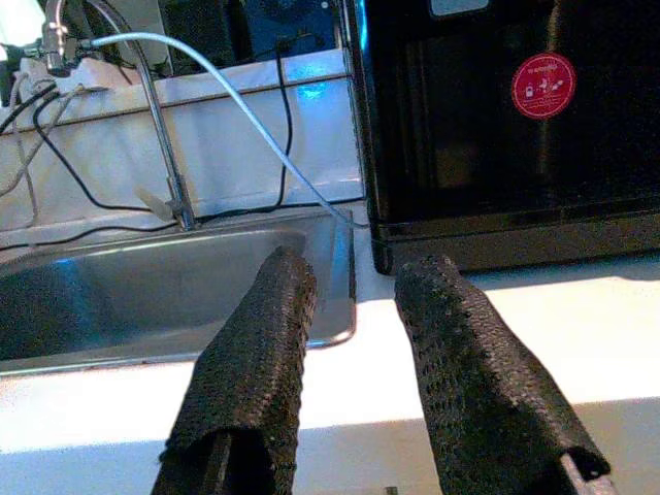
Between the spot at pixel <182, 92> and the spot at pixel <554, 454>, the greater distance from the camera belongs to the spot at pixel <182, 92>.
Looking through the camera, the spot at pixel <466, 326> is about 7.0 cm away.
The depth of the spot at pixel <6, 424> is 21.2 cm.
